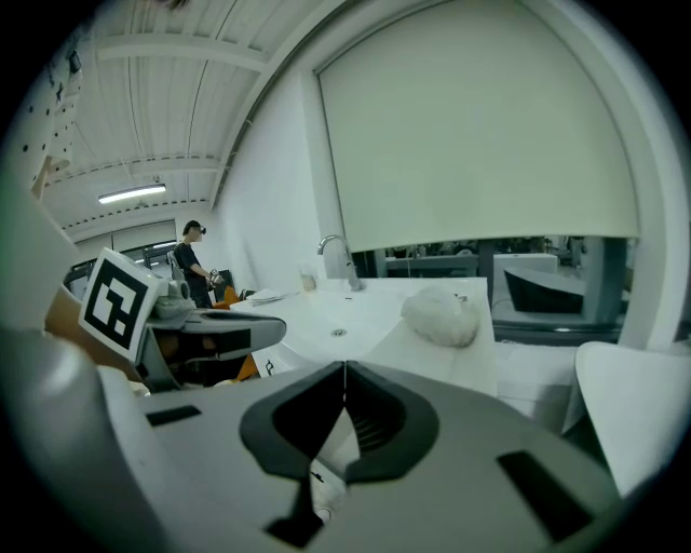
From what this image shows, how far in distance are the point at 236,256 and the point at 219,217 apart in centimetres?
135.9

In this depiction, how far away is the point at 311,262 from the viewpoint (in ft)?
3.377

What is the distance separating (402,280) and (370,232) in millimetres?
379

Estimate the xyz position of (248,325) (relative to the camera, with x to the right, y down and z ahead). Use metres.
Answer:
(-0.089, 0.043, 0.132)

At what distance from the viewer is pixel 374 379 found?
7.5 cm

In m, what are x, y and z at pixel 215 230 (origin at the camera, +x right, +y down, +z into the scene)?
(-2.804, -1.009, 2.840)

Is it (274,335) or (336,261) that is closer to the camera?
(274,335)

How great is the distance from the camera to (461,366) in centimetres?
20.2

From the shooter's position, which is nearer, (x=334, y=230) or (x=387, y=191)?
(x=387, y=191)

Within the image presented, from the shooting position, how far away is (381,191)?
0.803m

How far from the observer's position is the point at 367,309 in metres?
0.615

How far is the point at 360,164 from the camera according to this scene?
0.838 metres

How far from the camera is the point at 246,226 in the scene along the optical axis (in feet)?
5.523

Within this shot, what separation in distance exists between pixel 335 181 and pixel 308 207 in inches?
10.39

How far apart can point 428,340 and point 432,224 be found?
0.587 meters

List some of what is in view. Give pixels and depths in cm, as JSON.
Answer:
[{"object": "crumpled white cloth", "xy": [441, 315], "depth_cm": 29.1}]

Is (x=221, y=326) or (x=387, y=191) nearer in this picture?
(x=221, y=326)

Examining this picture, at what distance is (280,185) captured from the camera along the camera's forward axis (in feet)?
3.594
